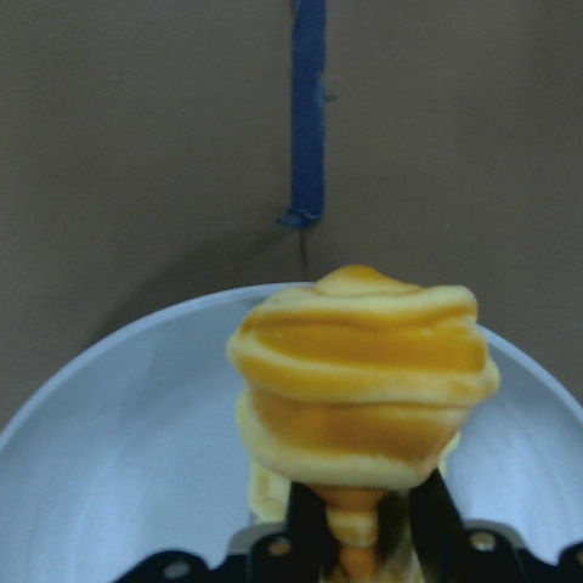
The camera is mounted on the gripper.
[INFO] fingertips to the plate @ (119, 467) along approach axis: 0.021 m
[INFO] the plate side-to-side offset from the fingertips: left 0.077 m
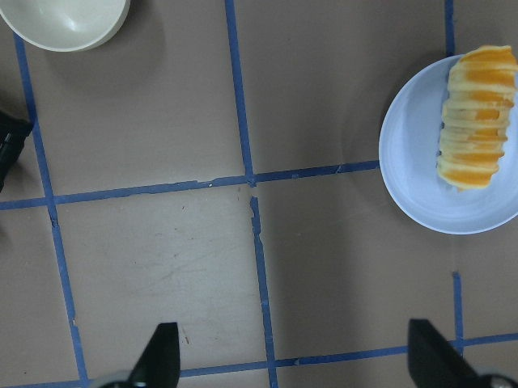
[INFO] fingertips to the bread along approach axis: 0.236 m
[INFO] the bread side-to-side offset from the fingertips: right 0.212 m
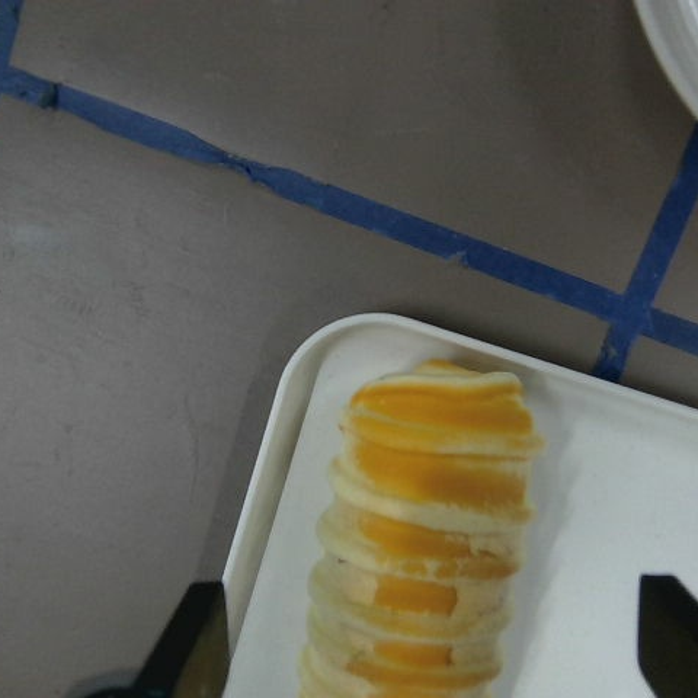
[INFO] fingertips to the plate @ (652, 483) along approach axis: 0.076 m
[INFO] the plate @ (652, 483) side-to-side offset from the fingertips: right 0.083 m
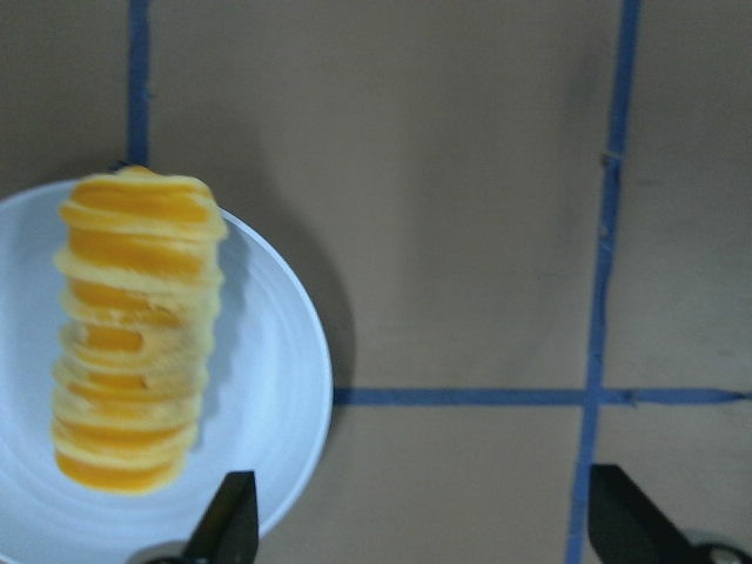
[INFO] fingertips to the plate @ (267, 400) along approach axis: 0.123 m
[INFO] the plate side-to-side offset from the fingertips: left 0.071 m
